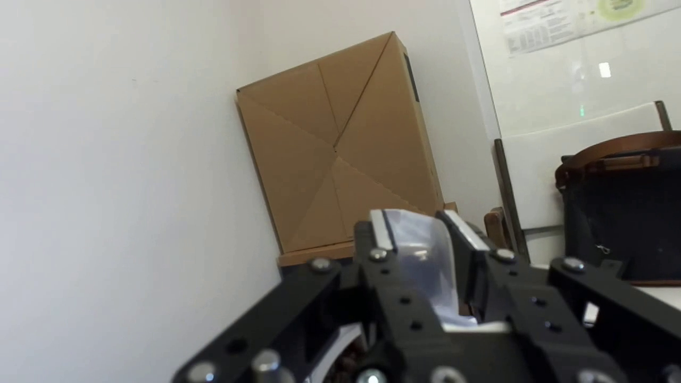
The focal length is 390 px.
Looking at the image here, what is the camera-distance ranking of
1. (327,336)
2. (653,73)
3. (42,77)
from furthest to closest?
(653,73) > (42,77) > (327,336)

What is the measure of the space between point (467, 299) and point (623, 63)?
294.8 cm

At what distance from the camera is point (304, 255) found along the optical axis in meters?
1.26

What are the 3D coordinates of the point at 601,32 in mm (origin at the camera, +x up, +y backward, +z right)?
(988, -2420, 1623)

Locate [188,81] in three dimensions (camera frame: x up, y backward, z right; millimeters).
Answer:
(288, -1018, -394)

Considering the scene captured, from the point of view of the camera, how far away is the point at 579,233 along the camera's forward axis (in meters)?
1.15

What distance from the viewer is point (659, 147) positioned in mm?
1003

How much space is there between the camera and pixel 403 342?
3.26 inches

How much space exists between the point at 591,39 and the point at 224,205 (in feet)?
8.33

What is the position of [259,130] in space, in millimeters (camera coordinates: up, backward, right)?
(193, -1231, -252)

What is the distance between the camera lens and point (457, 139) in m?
1.26

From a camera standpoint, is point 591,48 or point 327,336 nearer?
point 327,336

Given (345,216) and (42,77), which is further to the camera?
(345,216)

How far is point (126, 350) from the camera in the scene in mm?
697

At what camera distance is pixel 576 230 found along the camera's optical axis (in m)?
1.16

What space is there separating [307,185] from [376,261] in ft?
3.65

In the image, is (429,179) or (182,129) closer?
(182,129)

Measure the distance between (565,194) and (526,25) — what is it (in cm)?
178.8

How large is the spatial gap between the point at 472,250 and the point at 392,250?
1.08 inches

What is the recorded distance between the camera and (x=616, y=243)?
105.9 centimetres

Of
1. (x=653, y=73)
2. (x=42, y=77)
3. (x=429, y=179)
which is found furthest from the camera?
(x=653, y=73)

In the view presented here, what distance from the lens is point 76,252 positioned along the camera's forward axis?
645 millimetres

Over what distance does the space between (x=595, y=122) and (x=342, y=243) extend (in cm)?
91.9
